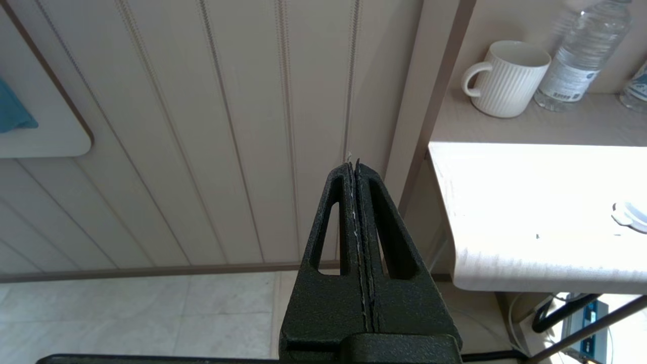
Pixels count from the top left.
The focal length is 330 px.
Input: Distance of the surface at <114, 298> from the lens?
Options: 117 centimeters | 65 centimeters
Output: 117 centimeters
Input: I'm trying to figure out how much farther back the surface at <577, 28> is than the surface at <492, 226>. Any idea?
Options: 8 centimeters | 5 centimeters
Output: 8 centimeters
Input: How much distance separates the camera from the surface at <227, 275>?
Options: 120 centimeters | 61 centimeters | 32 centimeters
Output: 120 centimeters
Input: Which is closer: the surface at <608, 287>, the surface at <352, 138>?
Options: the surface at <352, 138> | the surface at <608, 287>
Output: the surface at <608, 287>
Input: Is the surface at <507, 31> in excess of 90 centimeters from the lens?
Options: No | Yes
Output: No
